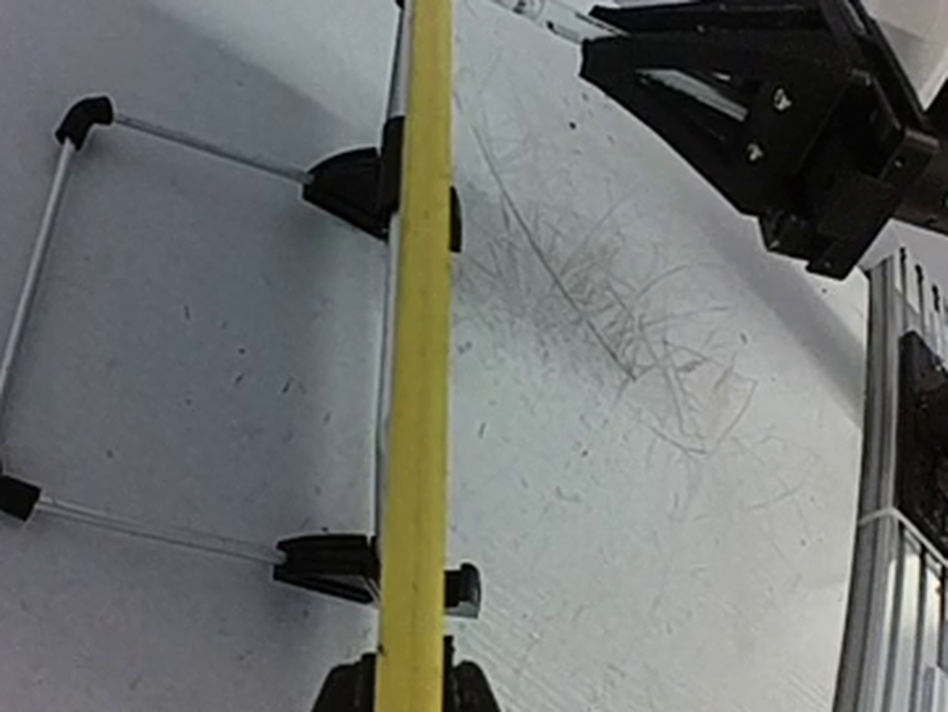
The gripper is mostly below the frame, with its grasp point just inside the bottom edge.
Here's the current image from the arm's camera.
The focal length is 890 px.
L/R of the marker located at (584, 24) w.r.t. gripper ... right
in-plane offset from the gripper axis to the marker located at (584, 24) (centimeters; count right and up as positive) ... (5.4, 2.9)
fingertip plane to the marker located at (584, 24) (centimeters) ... 22.0
